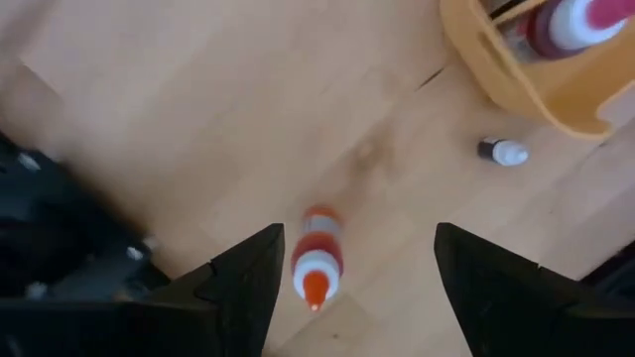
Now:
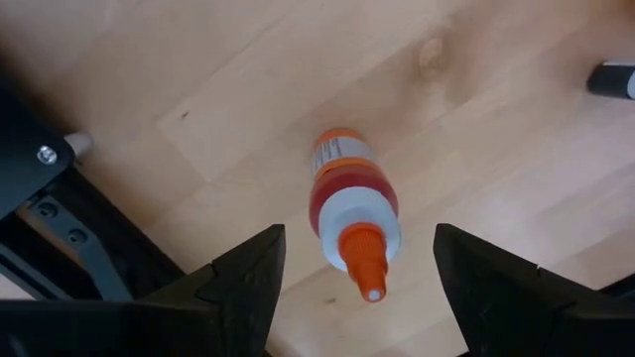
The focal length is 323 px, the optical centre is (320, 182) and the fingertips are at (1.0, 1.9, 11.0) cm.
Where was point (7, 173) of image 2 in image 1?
[109, 268]
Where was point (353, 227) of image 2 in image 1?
[311, 273]
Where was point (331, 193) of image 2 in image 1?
[301, 254]
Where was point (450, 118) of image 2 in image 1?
[391, 188]
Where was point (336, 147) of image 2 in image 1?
[310, 223]
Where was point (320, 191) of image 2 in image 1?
[297, 254]
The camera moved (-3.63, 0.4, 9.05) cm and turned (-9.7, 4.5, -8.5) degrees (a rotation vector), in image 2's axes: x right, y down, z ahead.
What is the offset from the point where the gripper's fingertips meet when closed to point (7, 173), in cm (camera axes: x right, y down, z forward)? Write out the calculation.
Match in image 1: (109, 268)
Lens distortion: small
Corrected for the turn = (109, 268) rotated by (9.7, -4.5, 8.5) degrees = (69, 180)
Shift in x = 69 - 7 = 62 px
Pixels from centre = 69 - 320 = -251 px
Depth = (focal length * move right - pixels from centre * move ahead) / shift = (323 * (-3.63) - (-251) * 9.05) / 62 = (-1172.49 - (-2271.55)) / 62 = 1099.06 / 62 = 17.7 cm
Right of the camera ~ -17.4 cm
Down from the camera ~ -0.5 cm
From the fingertips = (right, down, depth) - fingertips = (-17.4, -0.5, 17.7) - (1.0, 1.9, 11.0) = (-18.4, -2.4, 6.7) cm
Is that point where the fingertips would close? no
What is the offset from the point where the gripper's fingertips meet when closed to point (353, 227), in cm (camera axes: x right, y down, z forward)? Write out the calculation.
Match in image 1: (311, 273)
Lens distortion: small
Corrected for the turn = (311, 273) rotated by (9.7, -4.5, 8.5) degrees = (277, 213)
Shift in x = 277 - 353 = -76 px
Pixels from centre = 277 - 320 = -43 px
Depth = (focal length * move right - pixels from centre * move ahead) / shift = (323 * (-3.63) - (-43) * 9.05) / (-76) = (-1172.49 - (-389.15)) / (-76) = -783.34 / (-76) = 10.3 cm
Right of the camera = (x - centre x) * depth / focal length = (353 - 320) * 10.3 / 323 = 1.1 cm
Down from the camera = (y - centre y) * depth / focal length = (227 - 182) * 10.3 / 323 = 1.4 cm
From the fingertips = (right, down, depth) - fingertips = (1.1, 1.4, 10.3) - (1.0, 1.9, 11.0) = (0.1, -0.5, -0.7) cm
Is that point where the fingertips would close? yes
